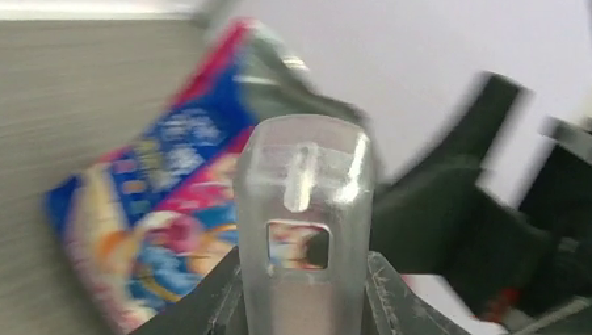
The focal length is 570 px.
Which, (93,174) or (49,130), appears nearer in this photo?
(93,174)

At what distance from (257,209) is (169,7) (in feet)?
2.981

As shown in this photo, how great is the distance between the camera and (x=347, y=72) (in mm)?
898

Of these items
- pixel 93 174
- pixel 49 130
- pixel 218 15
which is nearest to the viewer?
pixel 93 174

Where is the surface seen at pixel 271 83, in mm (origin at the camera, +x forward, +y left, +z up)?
(497, 21, 72)

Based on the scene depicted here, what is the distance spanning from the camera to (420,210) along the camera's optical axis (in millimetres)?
257

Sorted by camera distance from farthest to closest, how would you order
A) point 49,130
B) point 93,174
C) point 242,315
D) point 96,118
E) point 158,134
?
point 96,118 > point 49,130 > point 93,174 > point 158,134 > point 242,315

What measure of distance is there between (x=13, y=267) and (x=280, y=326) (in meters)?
0.534

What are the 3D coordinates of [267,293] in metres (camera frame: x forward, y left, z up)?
(0.115, 0.006, -0.026)

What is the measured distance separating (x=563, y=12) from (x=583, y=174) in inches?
21.88

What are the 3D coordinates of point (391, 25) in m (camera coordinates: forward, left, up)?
(0.842, -0.142, 0.209)

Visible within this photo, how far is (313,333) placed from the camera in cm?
12.0

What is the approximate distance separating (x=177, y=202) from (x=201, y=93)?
0.297 ft

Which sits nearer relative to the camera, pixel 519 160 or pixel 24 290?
pixel 24 290

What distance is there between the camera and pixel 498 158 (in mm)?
786

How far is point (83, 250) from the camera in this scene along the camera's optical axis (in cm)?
54.5

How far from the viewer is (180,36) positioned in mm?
946

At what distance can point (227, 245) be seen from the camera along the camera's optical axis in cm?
46.6

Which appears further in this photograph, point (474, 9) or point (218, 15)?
point (218, 15)

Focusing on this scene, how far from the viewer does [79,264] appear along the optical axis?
559 millimetres

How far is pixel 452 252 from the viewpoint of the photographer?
275 mm

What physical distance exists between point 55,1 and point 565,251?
74.8 cm

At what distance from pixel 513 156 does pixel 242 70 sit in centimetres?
47.7
